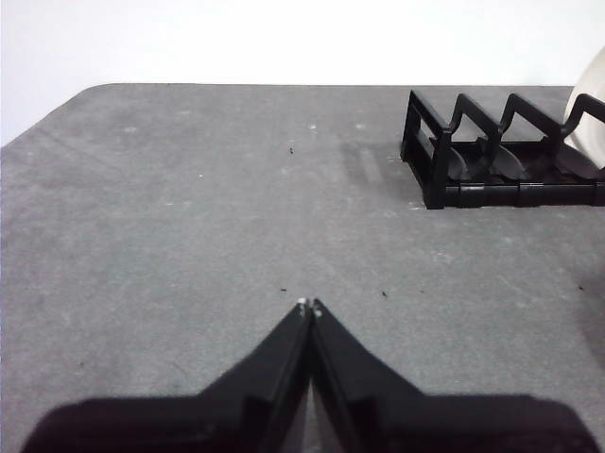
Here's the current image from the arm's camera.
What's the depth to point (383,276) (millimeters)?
342 millimeters.

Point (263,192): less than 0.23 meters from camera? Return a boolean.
False

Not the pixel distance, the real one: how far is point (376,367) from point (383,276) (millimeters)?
257 millimeters.

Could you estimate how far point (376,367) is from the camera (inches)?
3.5 inches.

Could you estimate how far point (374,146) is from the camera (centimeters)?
54.9 centimeters.

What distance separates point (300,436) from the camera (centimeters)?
11.2 centimeters.

